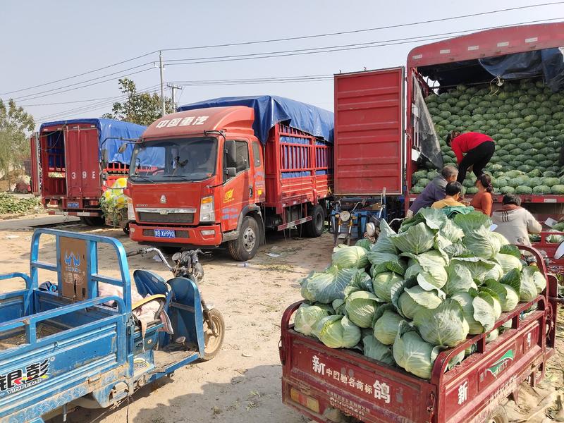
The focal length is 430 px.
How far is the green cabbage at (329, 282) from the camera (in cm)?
273.2
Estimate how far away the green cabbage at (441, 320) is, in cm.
211.7
